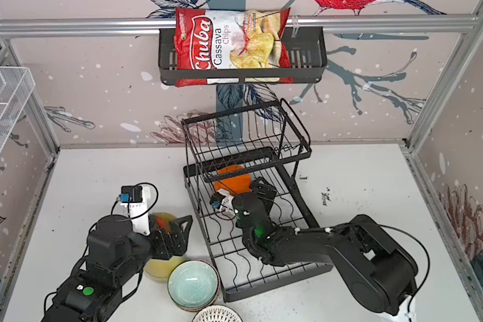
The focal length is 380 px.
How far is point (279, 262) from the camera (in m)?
0.770
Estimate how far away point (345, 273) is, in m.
0.569
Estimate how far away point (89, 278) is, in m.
0.606
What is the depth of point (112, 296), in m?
0.576
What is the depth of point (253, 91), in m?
1.141
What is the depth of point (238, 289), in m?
0.898
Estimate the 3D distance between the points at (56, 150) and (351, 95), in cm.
96.1
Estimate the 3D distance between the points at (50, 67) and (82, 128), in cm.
22.9
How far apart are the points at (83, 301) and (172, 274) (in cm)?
32.2
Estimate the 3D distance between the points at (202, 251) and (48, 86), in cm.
65.0
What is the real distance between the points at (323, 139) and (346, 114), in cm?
11.3
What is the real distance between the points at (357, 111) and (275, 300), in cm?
65.6
